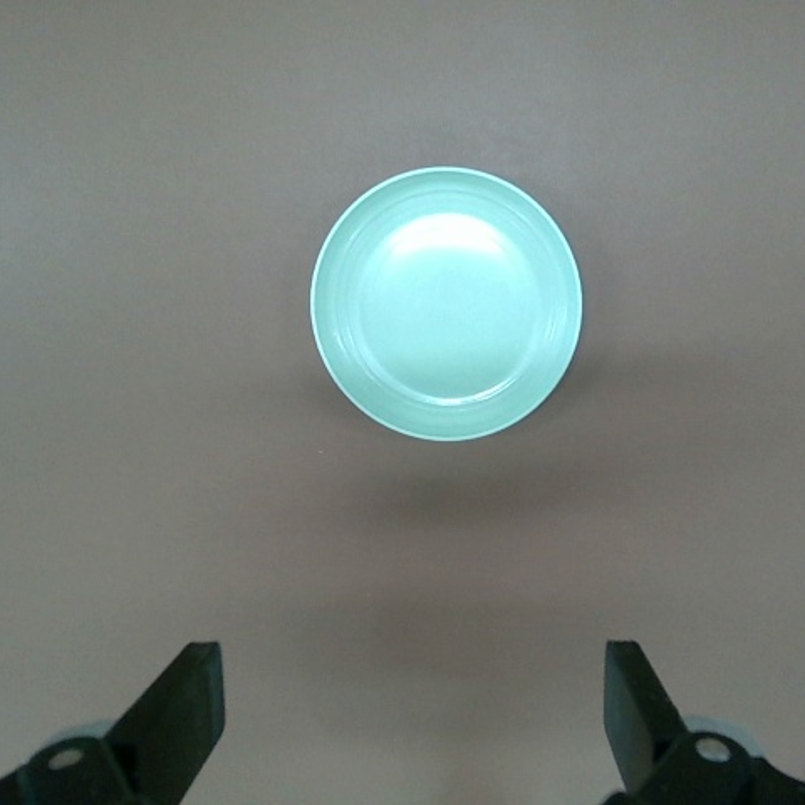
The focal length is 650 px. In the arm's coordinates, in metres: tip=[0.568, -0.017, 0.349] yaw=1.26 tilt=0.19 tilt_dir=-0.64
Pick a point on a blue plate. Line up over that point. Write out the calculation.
Blue plate: at (445, 297)
Where the gripper would land: (470, 371)
Gap right in the picture ≈ -0.018 m
Gap up in the picture ≈ 0.055 m
Picture right, in the arm's axes = (cos(yaw), sin(yaw)) = (cos(1.26), sin(1.26)) = (0.306, 0.952)
Picture up, in the arm's axes = (-sin(yaw), cos(yaw)) = (-0.952, 0.306)
Move = gap right × picture right + gap up × picture up = -0.018 × (0.306, 0.952) + 0.055 × (-0.952, 0.306) = (-0.058, 0.000) m
Target = tip + move = (0.568, -0.017) + (-0.058, 0.000) = (0.510, -0.017) m
Length of the move = √((-0.058)² + 0.000²) = 0.058 m
Lined up already (within 0.02 m)? 0.058 ≥ 0.02, so no
